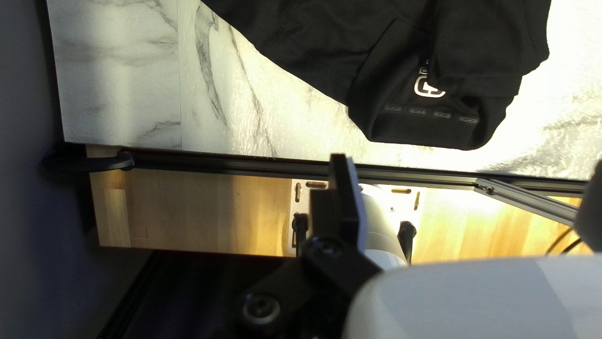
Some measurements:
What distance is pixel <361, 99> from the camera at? Around 506 mm.
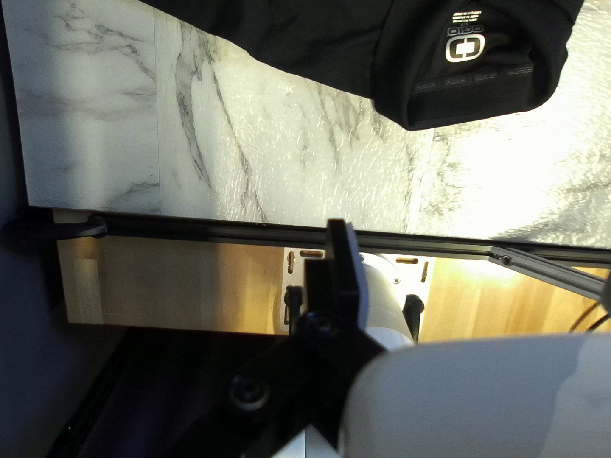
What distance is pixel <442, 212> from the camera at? Around 549 mm.
